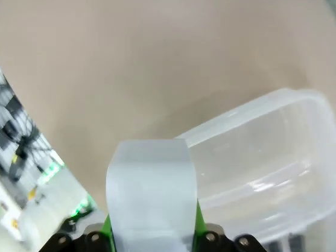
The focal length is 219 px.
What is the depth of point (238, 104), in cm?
30.9
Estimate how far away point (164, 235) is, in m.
0.108
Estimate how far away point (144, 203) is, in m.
0.103
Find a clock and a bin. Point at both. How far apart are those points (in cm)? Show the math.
Clock: at (152, 203), depth: about 10.3 cm
Bin: at (264, 161), depth: about 33.9 cm
Offset across the image: about 20.4 cm
Depth offset = 33.9 - 10.3 = 23.6 cm
Distance = sqrt(offset across the image^2 + depth offset^2) = sqrt(20.4^2 + 23.6^2) = 31.2 cm
